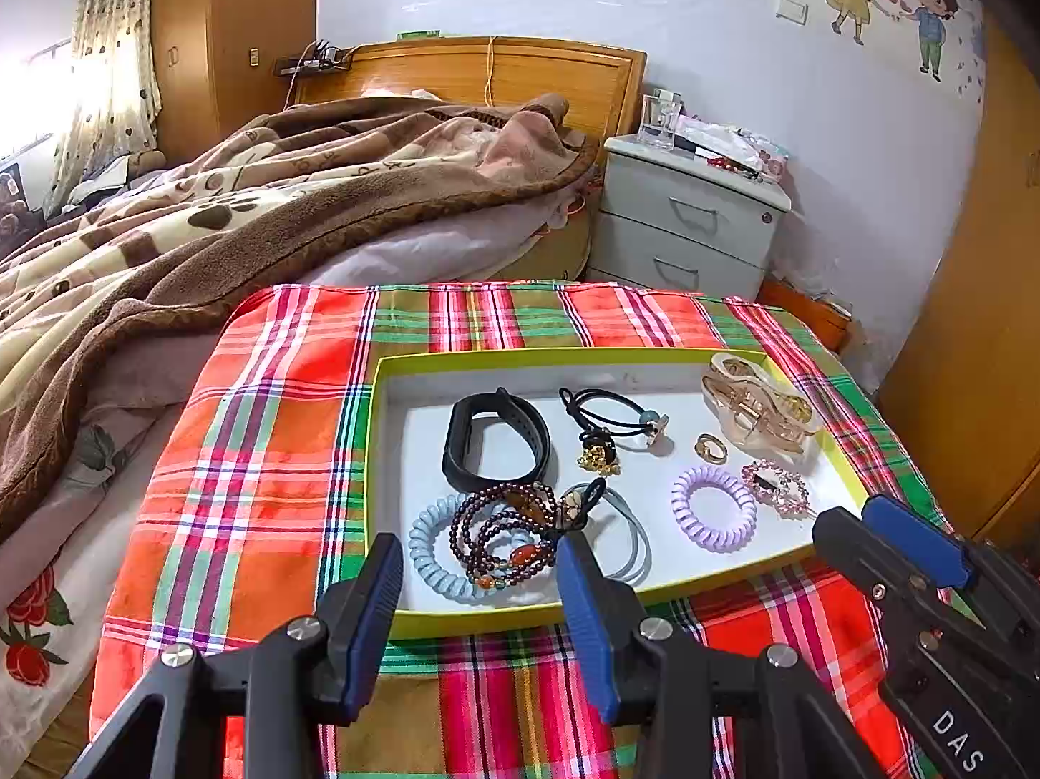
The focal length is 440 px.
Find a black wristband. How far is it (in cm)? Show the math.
Location: (509, 408)
Opposite edges: (444, 447), (547, 429)
Size in pixels = sqrt((547 - 444)^2 + (447 - 429)^2) = 105 px
Real size: about 5.5 cm
Distance from the camera = focal length * real size / size in pixels = 440 * 5.5 / 105 = 23.0 cm
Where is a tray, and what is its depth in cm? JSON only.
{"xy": [414, 388], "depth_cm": 25.8}
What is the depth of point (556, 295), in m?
0.360
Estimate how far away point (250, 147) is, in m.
0.922
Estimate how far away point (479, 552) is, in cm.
18.4
